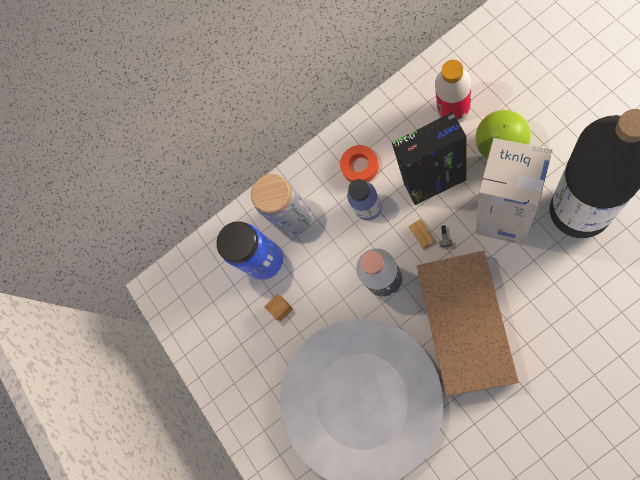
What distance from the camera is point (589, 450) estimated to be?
841 millimetres

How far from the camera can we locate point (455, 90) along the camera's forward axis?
0.90 metres

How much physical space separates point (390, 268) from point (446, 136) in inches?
7.52

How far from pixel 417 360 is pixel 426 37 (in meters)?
1.10

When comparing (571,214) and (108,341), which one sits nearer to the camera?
(571,214)

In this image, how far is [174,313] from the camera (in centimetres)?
102.4

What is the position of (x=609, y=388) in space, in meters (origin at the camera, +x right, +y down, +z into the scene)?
(0.398, 0.204, 0.853)

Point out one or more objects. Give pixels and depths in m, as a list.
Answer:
- block (421,234): 0.951 m
- bottle (364,199): 0.908 m

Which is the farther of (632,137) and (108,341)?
(108,341)

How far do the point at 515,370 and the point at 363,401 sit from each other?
0.22 meters

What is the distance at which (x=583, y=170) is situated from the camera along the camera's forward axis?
699mm

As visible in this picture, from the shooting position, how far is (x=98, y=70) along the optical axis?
1935 mm

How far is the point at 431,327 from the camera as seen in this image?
89.2 cm

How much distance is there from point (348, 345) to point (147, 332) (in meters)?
0.50

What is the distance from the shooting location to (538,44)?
99.2cm

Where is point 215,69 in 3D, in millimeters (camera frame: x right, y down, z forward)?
(-310, -505, 1840)

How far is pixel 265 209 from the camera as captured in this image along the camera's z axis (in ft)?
2.92

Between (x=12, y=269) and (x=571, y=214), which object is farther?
(x=12, y=269)
